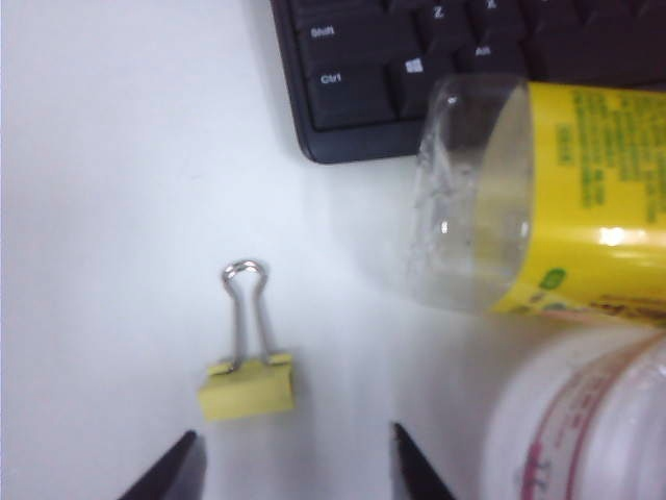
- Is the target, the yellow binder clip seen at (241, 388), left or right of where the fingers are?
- left
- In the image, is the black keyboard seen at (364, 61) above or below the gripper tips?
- above
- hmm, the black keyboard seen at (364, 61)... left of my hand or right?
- right
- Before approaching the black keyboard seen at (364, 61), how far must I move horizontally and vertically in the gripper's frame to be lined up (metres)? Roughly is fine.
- 0.02 m right / 0.06 m up
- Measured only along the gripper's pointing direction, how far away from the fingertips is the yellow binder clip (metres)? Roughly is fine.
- 0.03 m
